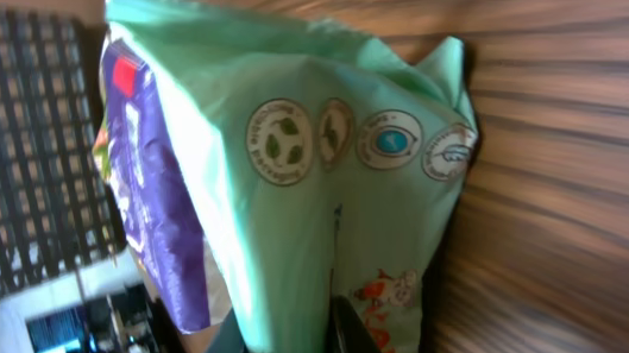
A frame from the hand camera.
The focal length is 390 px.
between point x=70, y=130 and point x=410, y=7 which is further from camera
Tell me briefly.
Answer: Point x=70, y=130, I'd say.
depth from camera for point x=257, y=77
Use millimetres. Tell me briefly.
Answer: About 71 millimetres from the camera.
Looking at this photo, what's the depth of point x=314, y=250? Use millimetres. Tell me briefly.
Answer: I'd say 76 millimetres.
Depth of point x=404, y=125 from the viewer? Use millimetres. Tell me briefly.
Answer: Estimated at 90 millimetres.
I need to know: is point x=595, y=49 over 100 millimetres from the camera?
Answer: No
